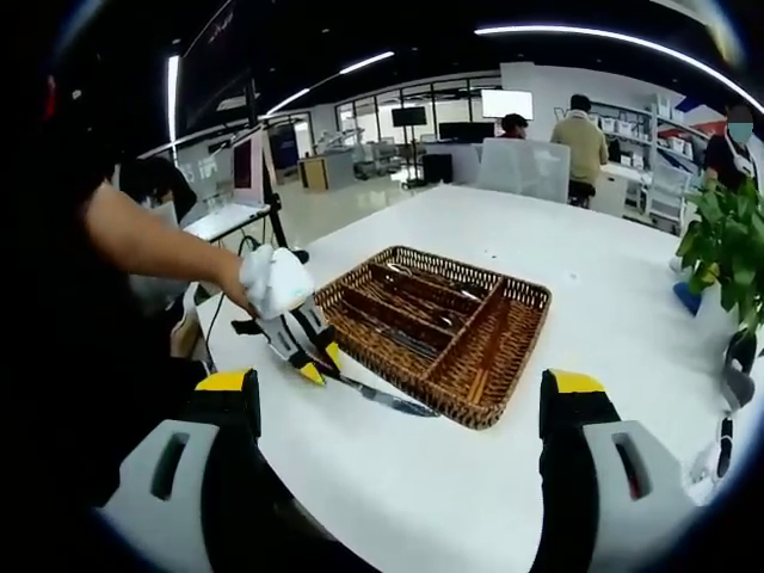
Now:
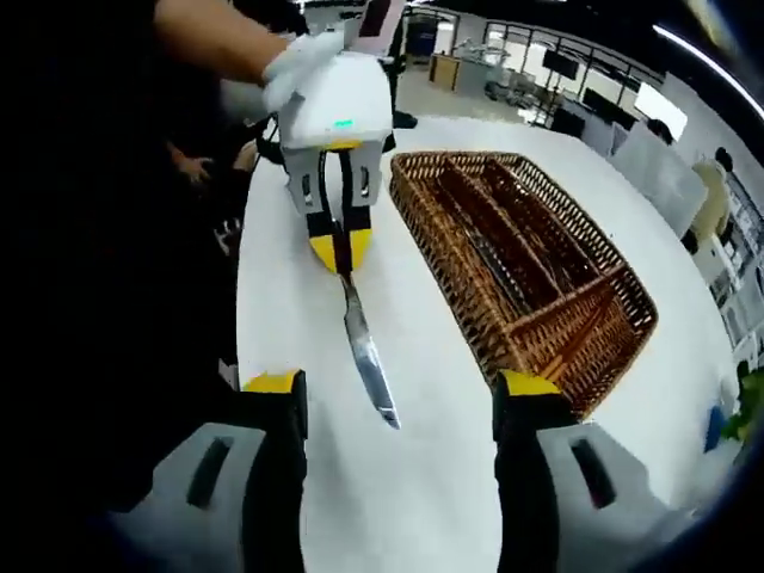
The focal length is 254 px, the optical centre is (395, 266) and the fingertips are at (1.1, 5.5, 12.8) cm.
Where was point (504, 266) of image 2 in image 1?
[413, 339]
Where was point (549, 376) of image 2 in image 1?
[478, 386]
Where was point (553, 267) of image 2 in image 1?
[447, 318]
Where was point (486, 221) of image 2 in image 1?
[387, 314]
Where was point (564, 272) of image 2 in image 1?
[457, 314]
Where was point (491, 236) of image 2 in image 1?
[395, 323]
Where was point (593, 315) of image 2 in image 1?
[496, 327]
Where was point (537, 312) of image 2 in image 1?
[440, 356]
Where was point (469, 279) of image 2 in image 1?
[388, 363]
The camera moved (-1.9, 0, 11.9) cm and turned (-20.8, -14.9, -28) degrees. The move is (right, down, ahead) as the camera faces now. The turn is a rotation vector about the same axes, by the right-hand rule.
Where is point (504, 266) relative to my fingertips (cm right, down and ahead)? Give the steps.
In image 1: (413, 339)
Lens distortion: too large to triangulate
Estimated depth ≈ 26.5 cm
Right of the camera ≈ 12.2 cm
Down from the camera ≈ 0.0 cm
From the fingertips = (right, down, depth) - fingertips = (12.2, 0.0, 26.5) - (1.1, 5.5, 12.8) = (11.1, -5.5, 13.7) cm
Would closing now pinch that exact spot? no
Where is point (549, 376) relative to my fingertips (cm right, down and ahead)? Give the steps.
In image 1: (478, 386)
Lens distortion: too large to triangulate
Estimated depth ≈ 18.5 cm
Right of the camera ≈ 14.2 cm
Down from the camera ≈ 10.1 cm
From the fingertips = (right, down, depth) - fingertips = (14.2, 10.1, 18.5) - (1.1, 5.5, 12.8) = (13.1, 4.6, 5.7) cm
Would closing now pinch that exact spot? no
